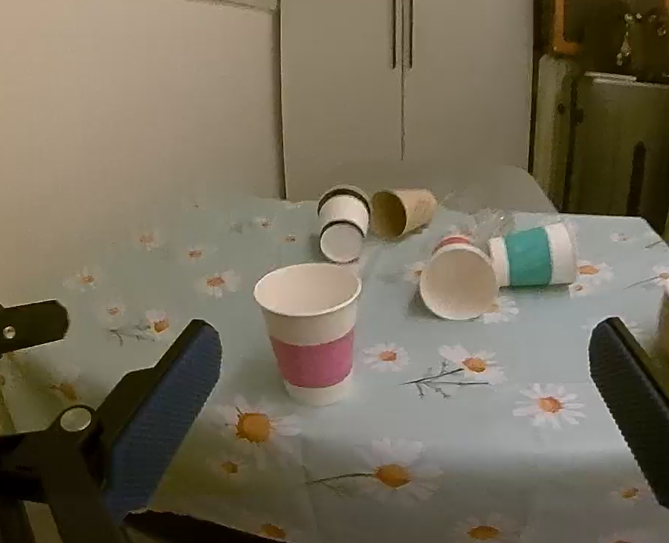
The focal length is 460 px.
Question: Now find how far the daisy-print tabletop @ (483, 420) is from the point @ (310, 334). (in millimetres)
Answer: roughly 139 millimetres

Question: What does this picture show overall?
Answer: A gripper's jaws are open over a flower-print tablecloth holding several cups, one standing upright and the others lying on their sides.

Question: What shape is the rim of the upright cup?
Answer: Round, like a circle

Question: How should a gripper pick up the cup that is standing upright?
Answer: Close gently around its sides so the thin wall isn't crushed.

